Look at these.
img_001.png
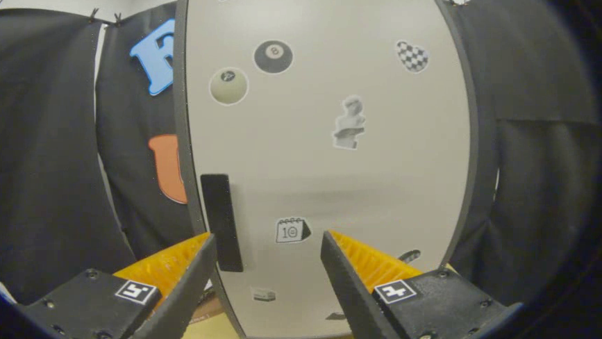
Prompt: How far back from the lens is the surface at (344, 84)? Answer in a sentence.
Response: Along the camera's viewing axis, the surface at (344, 84) is 22.8 cm out.

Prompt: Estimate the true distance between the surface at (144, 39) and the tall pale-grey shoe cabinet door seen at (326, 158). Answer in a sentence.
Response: A straight line from the surface at (144, 39) to the tall pale-grey shoe cabinet door seen at (326, 158) would be 122.3 cm long.

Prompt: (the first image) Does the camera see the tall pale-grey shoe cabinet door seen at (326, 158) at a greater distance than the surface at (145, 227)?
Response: no

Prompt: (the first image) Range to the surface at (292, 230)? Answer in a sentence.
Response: The camera sees the surface at (292, 230) at a depth of 27.2 cm.

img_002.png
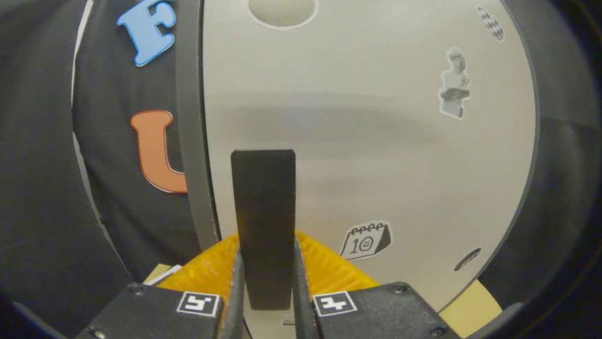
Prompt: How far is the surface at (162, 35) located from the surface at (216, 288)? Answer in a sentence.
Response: From the surface at (162, 35) to the surface at (216, 288) it is 94.8 cm.

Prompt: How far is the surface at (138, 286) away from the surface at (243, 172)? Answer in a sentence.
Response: The Euclidean distance from the surface at (138, 286) to the surface at (243, 172) measures 7.9 cm.

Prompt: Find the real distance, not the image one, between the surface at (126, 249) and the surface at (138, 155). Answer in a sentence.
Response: From the surface at (126, 249) to the surface at (138, 155) it is 44.3 cm.

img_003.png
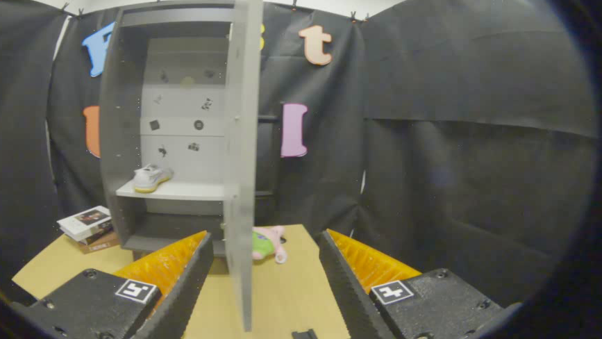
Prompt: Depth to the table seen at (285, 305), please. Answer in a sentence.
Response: The distance from the camera to the table seen at (285, 305) is 50.7 cm.

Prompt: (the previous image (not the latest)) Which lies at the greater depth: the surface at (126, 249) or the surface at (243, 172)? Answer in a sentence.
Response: Of the surface at (126, 249) and the surface at (243, 172), the more distant from the viewpoint is the surface at (126, 249).

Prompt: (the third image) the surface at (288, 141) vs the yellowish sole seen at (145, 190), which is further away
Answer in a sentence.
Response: Of the pair the surface at (288, 141) and the yellowish sole seen at (145, 190), the one farther out is the surface at (288, 141).

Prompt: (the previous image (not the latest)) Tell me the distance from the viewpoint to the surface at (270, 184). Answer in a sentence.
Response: The z-distance from the camera to the surface at (270, 184) is 11.4 cm.

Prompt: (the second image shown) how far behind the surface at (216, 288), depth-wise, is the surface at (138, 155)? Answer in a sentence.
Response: Subtracting the depth of the surface at (216, 288) from that of the surface at (138, 155) gives 54.1 cm.

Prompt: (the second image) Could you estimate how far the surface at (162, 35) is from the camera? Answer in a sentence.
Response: The distance from the camera to the surface at (162, 35) is 59.8 cm.

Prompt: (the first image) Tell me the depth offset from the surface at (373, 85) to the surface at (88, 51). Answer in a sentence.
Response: The camera's distance to the surface at (88, 51) is greater than its distance to the surface at (373, 85) by 37.9 cm.

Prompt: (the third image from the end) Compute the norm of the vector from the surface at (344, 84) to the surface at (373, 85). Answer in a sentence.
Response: The segment joining the surface at (344, 84) and the surface at (373, 85) has a length of 3.4 cm.

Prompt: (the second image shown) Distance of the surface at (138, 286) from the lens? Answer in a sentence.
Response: Judging by eye, the surface at (138, 286) is 6.1 cm from the camera.

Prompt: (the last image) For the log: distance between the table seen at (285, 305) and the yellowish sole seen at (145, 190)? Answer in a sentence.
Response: From the table seen at (285, 305) to the yellowish sole seen at (145, 190) it is 50.1 cm.

